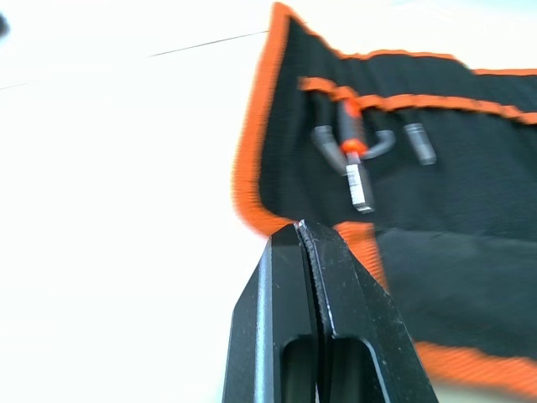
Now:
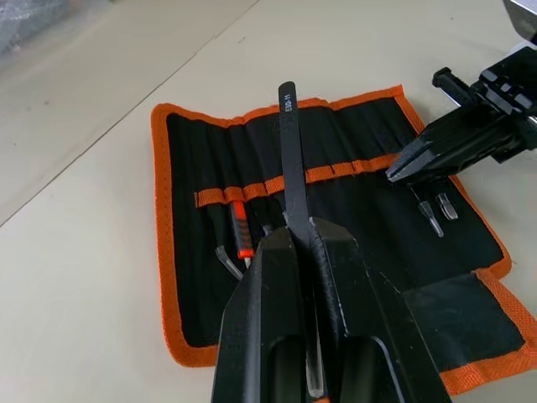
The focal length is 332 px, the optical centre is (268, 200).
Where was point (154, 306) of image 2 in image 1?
[225, 147]
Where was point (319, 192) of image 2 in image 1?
[455, 120]
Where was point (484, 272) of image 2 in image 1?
out of view
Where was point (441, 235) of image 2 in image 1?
out of view
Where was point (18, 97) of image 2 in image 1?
out of view
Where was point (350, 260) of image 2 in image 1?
on the gripper
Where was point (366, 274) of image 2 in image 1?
on the gripper
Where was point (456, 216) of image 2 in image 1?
out of view
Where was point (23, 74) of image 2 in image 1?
out of view
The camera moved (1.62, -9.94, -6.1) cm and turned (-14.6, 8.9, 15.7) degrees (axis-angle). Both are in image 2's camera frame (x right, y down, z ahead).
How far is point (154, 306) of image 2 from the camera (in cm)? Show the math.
Same point in image 1: (225, 147)
Lens distortion: small
Without the rotation = (225, 147) rotated by (14.6, -8.9, -15.7) degrees = (139, 75)
Disparity in y = 75 - 306 = -231 px
Pixels from centre = 75 - 200 = -125 px
Depth = (focal length * move down - pixels from centre * move ahead) / disparity = (332 * (-9.94) - (-125) * (-6.1)) / (-231) = (-3300.08 - 762.5) / (-231) = -4062.58 / (-231) = 17.6 cm
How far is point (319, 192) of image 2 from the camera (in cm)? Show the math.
Same point in image 1: (455, 120)
Lens distortion: small
Without the rotation = (455, 120) rotated by (14.6, -8.9, -15.7) degrees = (369, -12)
Disparity in y = -12 - 192 = -204 px
Pixels from centre = -12 - 200 = -212 px
Depth = (focal length * move down - pixels from centre * move ahead) / disparity = (332 * (-9.94) - (-212) * (-6.1)) / (-204) = (-3300.08 - 1293.2) / (-204) = -4593.28 / (-204) = 22.5 cm
